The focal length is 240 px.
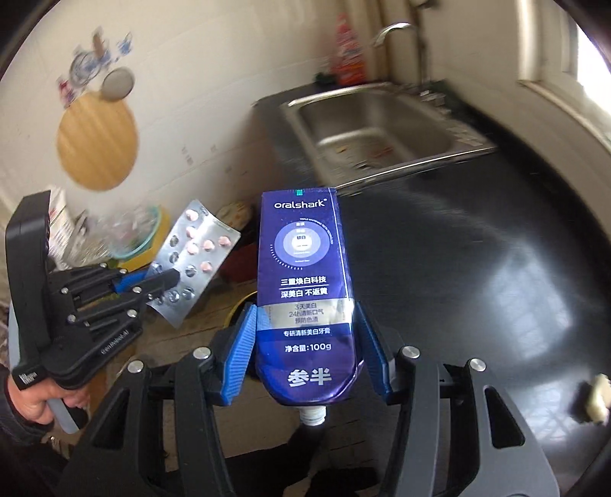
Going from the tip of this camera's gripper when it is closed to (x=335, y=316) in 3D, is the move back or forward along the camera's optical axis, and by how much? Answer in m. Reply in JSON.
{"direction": "back", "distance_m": 0.021}

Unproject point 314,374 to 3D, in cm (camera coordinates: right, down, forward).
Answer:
(0.3, 5.4, 9.4)

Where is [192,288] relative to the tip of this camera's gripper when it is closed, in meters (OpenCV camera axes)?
(-0.103, -0.003, 0.061)

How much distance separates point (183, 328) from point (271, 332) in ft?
4.05

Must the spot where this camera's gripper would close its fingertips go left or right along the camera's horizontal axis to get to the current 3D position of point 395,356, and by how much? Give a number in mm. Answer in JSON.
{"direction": "right", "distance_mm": 30}

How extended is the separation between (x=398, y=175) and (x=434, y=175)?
0.206 feet

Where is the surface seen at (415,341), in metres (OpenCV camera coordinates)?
(0.107, 0.089, 0.204)

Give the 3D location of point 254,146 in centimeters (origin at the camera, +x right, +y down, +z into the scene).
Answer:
(-22.2, -43.7, 90.3)

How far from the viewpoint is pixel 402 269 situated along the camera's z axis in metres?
0.25

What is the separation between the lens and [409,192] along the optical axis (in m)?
0.32

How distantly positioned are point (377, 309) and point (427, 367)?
0.17m

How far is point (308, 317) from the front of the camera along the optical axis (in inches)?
4.27

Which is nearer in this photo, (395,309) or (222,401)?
(222,401)

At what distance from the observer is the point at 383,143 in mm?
660

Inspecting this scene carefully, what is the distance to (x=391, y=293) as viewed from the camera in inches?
9.42

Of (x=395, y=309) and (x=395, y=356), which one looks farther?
(x=395, y=309)

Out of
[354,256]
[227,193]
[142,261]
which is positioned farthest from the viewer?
[227,193]

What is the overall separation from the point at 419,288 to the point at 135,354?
5.030ft

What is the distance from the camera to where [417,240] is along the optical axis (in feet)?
0.88

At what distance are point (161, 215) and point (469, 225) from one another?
1.06 meters

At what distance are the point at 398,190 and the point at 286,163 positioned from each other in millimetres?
212

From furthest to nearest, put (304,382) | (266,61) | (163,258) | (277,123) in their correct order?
1. (266,61)
2. (277,123)
3. (163,258)
4. (304,382)

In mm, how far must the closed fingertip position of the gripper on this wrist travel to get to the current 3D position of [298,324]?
23

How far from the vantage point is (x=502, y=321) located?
0.605ft

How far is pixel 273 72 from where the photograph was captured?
26.46 inches

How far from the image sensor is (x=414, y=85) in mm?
470

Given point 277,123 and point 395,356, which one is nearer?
point 395,356
